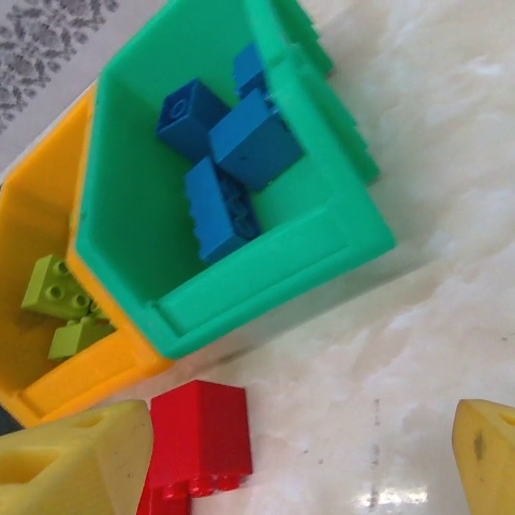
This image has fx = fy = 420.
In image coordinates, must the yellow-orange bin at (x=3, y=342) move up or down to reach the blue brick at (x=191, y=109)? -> Up.
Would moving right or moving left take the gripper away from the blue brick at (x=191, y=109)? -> Right.
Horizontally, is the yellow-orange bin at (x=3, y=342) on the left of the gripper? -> Yes.
